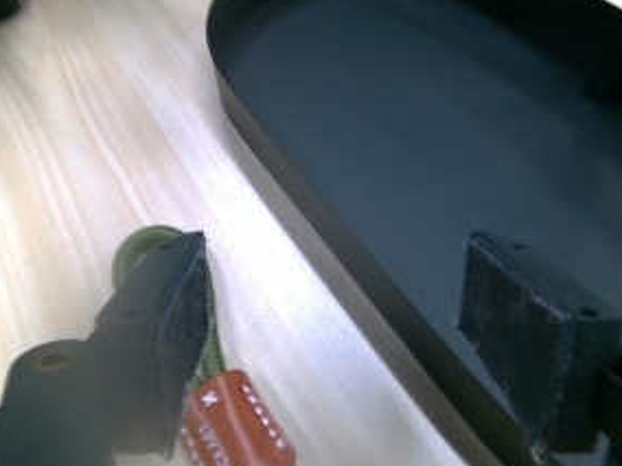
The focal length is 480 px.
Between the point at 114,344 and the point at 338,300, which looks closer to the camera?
the point at 114,344

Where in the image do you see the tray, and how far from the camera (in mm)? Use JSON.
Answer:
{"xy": [303, 193], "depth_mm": 165}

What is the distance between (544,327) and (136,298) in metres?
0.06

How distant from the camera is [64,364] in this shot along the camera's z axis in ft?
0.21

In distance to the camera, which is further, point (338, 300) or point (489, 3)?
point (489, 3)

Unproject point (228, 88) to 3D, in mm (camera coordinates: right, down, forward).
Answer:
(-31, -55, 179)

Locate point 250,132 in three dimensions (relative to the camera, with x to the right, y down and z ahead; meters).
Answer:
(-0.023, -0.039, 0.184)

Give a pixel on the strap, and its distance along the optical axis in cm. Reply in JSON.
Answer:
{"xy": [231, 434], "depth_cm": 13.0}

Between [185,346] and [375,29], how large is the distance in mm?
206

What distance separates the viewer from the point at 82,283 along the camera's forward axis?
0.549ft

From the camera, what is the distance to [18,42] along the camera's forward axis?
24.0 cm

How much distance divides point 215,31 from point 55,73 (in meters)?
0.08

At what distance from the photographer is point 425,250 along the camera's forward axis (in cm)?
17.3

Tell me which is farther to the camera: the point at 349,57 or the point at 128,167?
the point at 349,57

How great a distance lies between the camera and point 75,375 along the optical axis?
0.06 metres

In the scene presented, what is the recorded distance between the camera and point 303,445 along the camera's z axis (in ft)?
0.45

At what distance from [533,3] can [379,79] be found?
0.08 metres

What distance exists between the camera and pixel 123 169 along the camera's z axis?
0.641 feet

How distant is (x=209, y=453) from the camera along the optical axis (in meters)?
0.13
